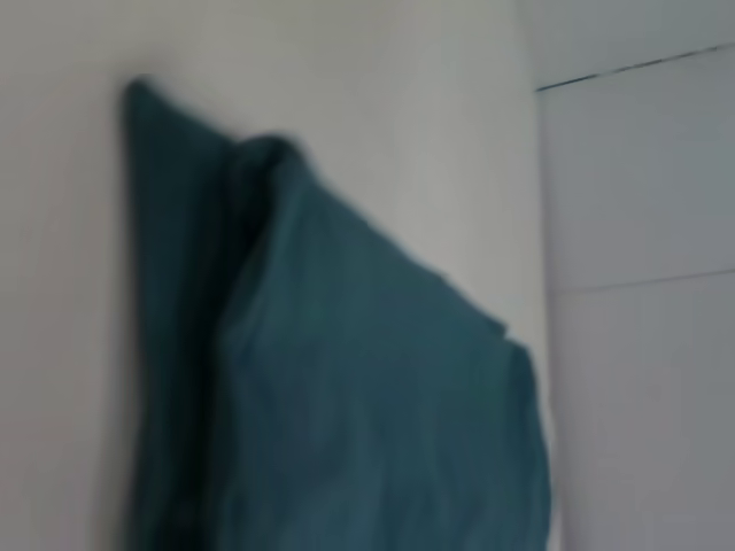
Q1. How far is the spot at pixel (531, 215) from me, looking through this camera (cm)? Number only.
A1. 95.3

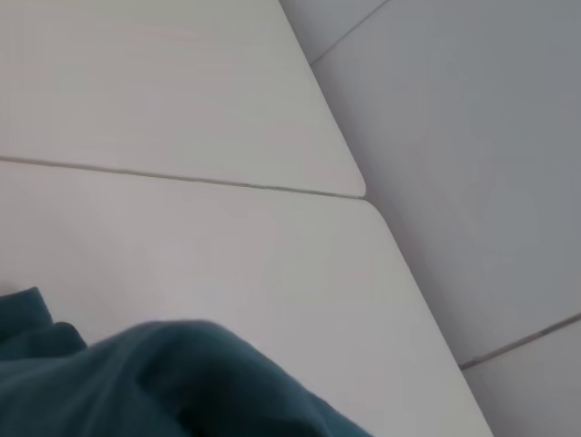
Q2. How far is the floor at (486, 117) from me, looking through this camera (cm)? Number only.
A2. 69.1

